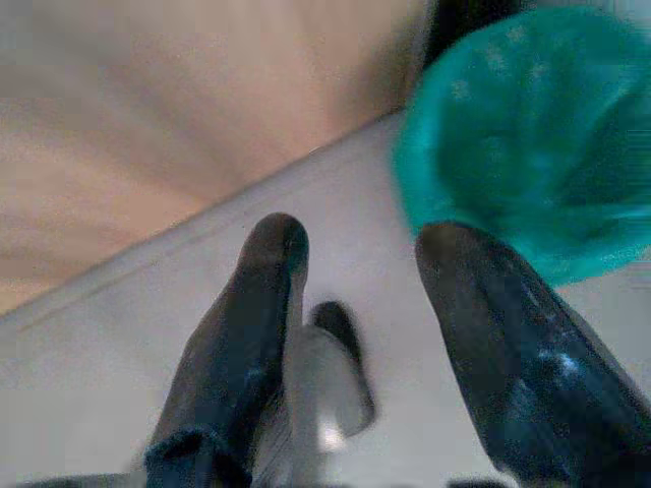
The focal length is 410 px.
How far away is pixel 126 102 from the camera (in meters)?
0.336

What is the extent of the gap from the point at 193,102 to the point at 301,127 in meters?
0.177

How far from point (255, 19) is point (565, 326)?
1.061 feet

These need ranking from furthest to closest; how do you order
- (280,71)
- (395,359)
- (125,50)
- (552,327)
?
1. (395,359)
2. (280,71)
3. (125,50)
4. (552,327)

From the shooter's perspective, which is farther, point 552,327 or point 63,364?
point 63,364

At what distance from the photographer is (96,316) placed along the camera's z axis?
676 mm

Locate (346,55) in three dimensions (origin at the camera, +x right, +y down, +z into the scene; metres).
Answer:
(0.020, -0.183, 0.413)

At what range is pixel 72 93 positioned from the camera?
0.302 metres

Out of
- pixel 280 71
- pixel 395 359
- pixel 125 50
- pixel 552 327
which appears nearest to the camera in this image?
pixel 552 327

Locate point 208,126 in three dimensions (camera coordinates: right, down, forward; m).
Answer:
(-0.123, -0.114, 0.425)

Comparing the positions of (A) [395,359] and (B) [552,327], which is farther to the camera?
(A) [395,359]

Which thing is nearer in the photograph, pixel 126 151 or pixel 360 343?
pixel 126 151

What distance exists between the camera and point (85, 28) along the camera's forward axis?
0.258 meters

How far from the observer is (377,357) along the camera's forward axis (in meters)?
0.609

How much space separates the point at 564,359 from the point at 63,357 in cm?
79.9

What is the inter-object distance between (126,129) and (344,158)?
0.348 m

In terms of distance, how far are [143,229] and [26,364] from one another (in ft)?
1.082

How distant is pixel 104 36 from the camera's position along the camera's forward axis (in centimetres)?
26.8

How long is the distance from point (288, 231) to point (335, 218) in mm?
562

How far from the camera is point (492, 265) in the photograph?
70 mm

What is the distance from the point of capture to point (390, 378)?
1.968 feet

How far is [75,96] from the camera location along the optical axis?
0.306 m

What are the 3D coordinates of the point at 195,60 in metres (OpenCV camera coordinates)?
(-0.105, -0.141, 0.326)
